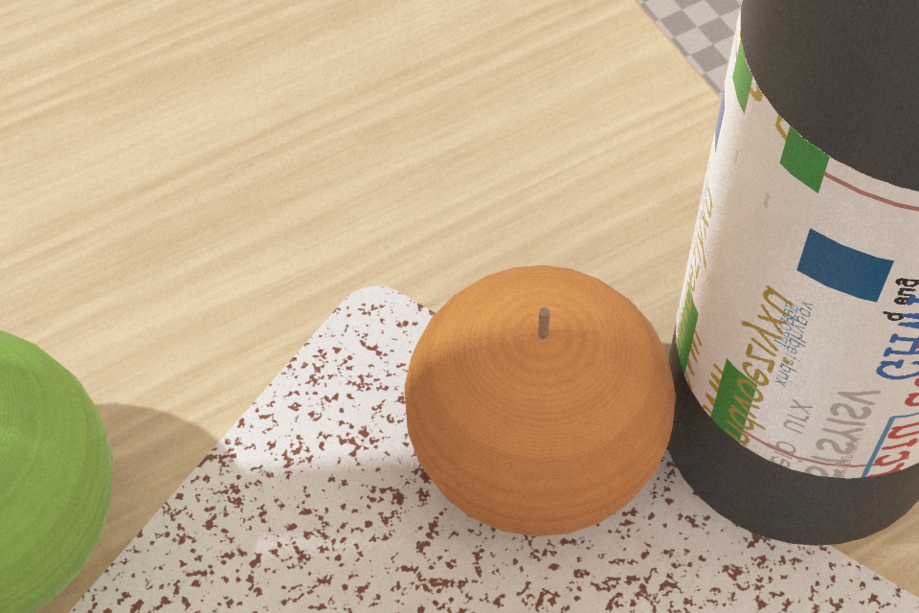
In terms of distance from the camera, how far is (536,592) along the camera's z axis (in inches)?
14.71

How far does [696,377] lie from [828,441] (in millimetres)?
36

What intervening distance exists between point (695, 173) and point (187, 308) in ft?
0.519

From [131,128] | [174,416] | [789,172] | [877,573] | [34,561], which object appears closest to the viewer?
[789,172]

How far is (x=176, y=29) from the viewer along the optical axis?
48.2 centimetres

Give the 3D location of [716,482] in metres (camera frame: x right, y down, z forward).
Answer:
(0.066, 0.045, 0.374)

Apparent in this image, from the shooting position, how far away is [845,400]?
316 millimetres

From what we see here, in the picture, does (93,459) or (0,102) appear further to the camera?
(0,102)

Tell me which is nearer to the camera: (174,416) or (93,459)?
(93,459)

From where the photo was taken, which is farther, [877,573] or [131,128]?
[131,128]

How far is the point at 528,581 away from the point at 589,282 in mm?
80

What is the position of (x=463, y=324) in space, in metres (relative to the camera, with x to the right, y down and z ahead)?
(0.001, 0.004, 0.349)

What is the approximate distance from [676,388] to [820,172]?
0.119m

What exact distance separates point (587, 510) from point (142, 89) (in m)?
0.214

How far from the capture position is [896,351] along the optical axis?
0.973 ft

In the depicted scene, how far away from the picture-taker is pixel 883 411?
31.8 centimetres

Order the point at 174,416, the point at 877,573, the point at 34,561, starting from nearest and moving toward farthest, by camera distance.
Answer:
the point at 34,561
the point at 877,573
the point at 174,416

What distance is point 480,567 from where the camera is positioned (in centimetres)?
37.8

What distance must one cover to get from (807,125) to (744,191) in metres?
0.033

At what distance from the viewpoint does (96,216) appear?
441 millimetres

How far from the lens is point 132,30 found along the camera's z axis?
1.580ft

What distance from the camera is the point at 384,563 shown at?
0.378 metres

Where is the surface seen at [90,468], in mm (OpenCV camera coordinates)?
(-87, 38, 344)
